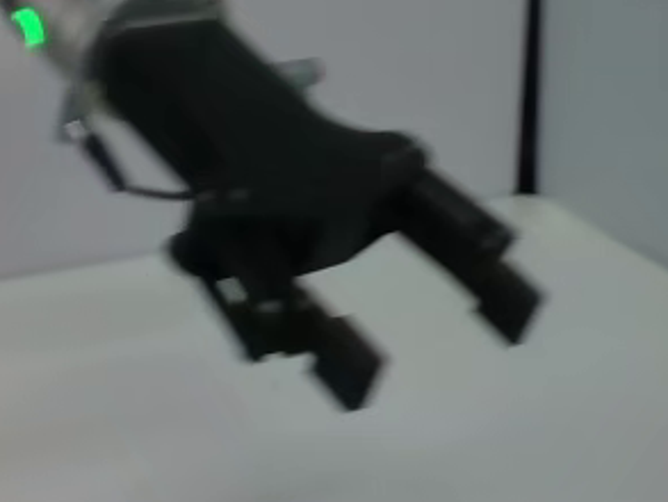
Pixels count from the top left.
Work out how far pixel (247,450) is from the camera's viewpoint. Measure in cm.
Roughly 66.8 centimetres from the viewpoint.
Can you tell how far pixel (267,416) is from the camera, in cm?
Approximately 69.9 centimetres.
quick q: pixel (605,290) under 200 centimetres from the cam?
Yes
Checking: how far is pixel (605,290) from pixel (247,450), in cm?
Around 27.6 centimetres.
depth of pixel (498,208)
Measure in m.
About 0.978 metres from the camera.
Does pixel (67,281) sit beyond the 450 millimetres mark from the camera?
Yes
